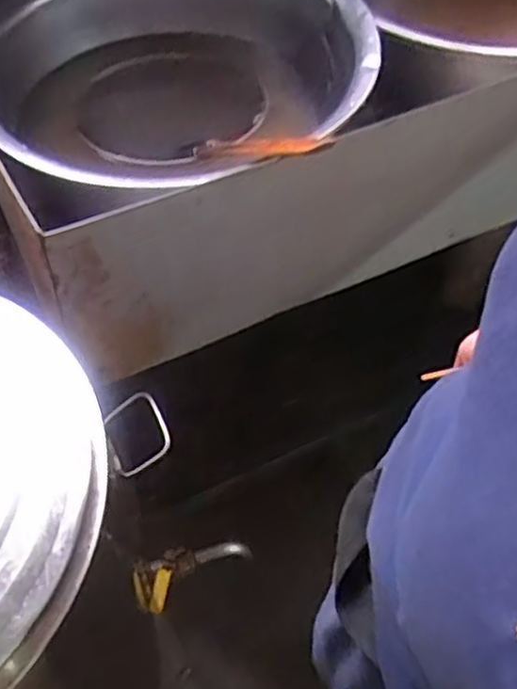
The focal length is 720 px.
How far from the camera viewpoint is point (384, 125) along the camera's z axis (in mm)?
815

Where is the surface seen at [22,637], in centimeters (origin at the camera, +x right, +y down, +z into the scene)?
(-18.3, 22.7, 52.2)

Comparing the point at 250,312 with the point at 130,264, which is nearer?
the point at 130,264

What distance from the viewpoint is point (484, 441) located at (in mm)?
303

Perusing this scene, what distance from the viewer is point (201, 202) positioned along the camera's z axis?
2.526 feet

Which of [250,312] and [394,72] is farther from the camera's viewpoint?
[394,72]

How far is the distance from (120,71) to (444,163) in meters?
0.556

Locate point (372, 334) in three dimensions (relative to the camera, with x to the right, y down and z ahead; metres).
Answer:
(0.251, -0.018, 1.649)

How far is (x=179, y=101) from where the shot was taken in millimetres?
1224

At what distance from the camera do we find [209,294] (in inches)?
34.82

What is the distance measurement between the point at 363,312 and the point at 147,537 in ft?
2.309

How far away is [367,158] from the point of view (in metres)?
0.843

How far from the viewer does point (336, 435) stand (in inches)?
56.43

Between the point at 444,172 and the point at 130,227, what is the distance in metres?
0.421

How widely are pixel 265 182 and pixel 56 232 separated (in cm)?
22.8

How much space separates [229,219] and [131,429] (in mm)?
256

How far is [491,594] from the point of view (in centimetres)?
25.3

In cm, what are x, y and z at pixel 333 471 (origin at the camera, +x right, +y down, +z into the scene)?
(14.6, 25.1, 141.5)

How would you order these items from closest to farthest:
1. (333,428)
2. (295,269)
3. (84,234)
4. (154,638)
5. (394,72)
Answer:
(84,234), (295,269), (394,72), (154,638), (333,428)

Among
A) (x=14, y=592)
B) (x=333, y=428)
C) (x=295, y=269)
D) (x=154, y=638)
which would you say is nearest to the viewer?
(x=14, y=592)

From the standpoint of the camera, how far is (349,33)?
3.548 feet

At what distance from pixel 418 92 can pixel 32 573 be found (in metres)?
0.828
